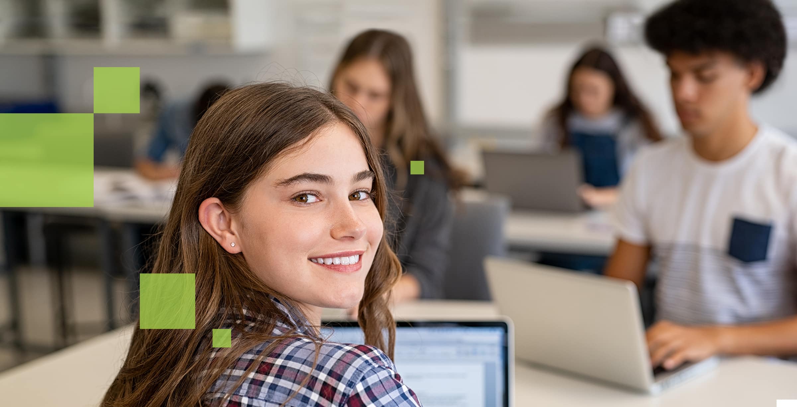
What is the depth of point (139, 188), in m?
3.182
